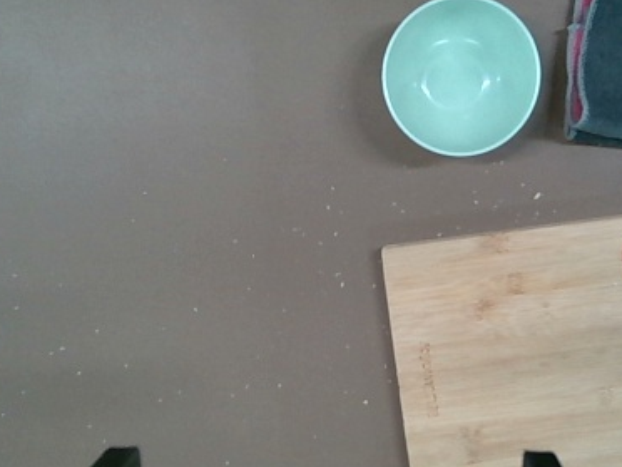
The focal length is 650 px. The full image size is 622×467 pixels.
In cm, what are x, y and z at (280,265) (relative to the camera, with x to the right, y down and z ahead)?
(-2.6, 2.8, 57.3)

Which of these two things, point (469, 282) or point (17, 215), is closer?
point (469, 282)

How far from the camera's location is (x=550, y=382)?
1.795ft

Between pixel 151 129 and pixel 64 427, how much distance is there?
0.286 metres

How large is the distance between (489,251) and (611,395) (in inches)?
6.71

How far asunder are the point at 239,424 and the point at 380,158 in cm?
27.2

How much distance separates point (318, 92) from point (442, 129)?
10.9 cm

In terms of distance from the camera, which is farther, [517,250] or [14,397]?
[14,397]

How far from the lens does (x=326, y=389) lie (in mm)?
585

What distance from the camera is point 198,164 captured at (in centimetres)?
56.7

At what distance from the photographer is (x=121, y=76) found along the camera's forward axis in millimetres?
562

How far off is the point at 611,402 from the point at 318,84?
1.232 ft

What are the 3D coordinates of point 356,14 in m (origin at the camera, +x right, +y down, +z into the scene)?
(0.038, -0.181, 0.533)

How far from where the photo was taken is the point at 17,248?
1.952 ft

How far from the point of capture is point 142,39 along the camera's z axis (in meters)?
0.555

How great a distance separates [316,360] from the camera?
1.910 feet

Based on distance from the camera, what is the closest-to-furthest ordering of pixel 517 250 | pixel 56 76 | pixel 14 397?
pixel 517 250
pixel 56 76
pixel 14 397

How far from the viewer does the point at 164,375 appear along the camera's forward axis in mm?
600

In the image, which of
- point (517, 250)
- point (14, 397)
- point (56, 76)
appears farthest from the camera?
point (14, 397)

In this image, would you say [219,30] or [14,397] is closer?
[219,30]

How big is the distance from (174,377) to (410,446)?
22.0cm

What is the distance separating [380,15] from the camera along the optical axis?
0.531 m

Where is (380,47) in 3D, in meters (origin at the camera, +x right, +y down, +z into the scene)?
(0.058, -0.155, 0.535)
